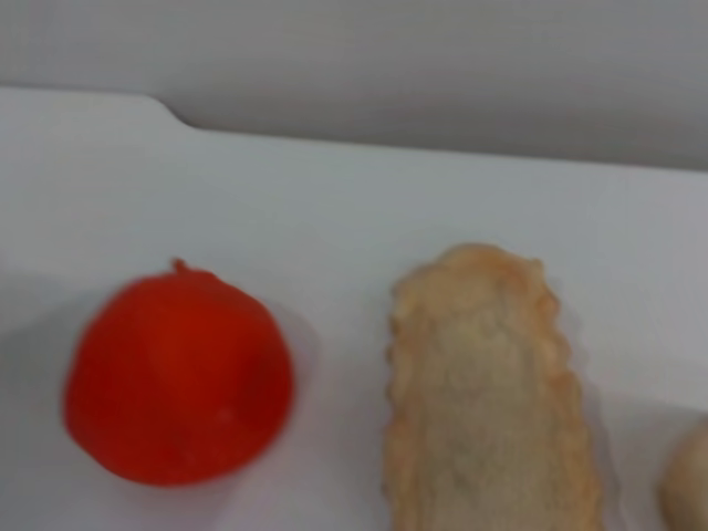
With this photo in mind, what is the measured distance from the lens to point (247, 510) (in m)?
0.262

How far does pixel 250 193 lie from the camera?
35.5 centimetres

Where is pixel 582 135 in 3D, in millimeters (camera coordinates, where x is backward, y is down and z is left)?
(-334, -65, -109)

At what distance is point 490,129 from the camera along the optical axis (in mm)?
350

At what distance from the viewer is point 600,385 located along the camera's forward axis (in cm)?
25.9

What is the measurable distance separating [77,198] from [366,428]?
0.228m

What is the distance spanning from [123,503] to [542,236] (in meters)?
0.209

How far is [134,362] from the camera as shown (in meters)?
0.251

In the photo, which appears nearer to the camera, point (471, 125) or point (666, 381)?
point (666, 381)

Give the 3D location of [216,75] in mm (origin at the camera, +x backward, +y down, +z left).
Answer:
(-386, -110, 83)

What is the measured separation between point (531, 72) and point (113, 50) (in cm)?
25.1

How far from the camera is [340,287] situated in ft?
1.010

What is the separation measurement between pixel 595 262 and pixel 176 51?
10.09 inches

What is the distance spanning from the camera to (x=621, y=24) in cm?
27.8

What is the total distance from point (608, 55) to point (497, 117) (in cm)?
6.5

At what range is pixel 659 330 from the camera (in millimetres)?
267

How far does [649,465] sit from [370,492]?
10.1 centimetres

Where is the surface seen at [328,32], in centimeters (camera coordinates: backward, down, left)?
(-33.0, -11.5, 1.6)

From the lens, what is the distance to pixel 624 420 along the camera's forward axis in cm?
25.0
